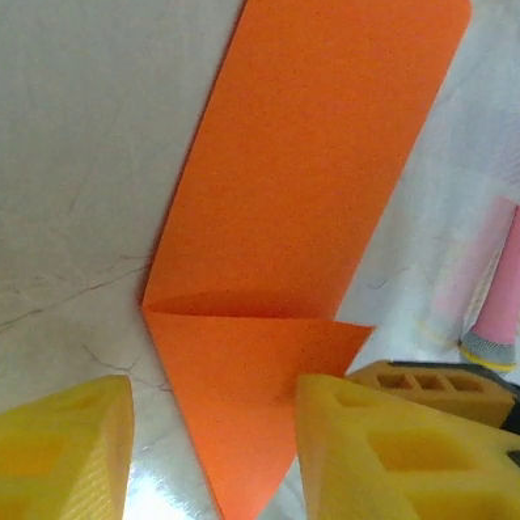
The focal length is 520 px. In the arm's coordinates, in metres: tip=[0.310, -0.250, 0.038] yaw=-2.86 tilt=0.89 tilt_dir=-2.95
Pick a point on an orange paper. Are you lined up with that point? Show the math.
Orange paper: at (354, 18)
Where the gripper would land if it went straight down: (139, 353)
Error right in the image: about 0.070 m
Error up in the image: about 0.055 m
Image right, in the arm's axes = (cos(yaw), sin(yaw)) = (cos(-2.86), sin(-2.86)) = (-0.961, -0.278)
Image up, in the arm's axes = (-sin(yaw), cos(yaw)) = (0.278, -0.961)
Move = error right * image right + error up * image up = 0.070 * (-0.961, -0.278) + 0.055 * (0.278, -0.961) = (-0.052, -0.072) m
Goal = tip + move = (0.310, -0.250) + (-0.052, -0.072) = (0.258, -0.322) m
Distance to move = sqrt((-0.052)^2 + (-0.072)^2) = 0.089 m
Lined up (within 0.02 m)? 0.089 >= 0.02, so no
